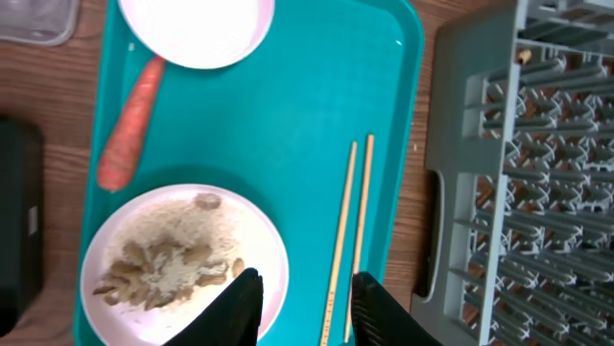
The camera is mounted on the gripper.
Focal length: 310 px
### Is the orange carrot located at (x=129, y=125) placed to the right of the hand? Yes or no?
no

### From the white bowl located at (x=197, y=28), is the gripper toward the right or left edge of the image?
right

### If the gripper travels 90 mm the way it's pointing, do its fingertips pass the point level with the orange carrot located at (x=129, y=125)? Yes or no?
no

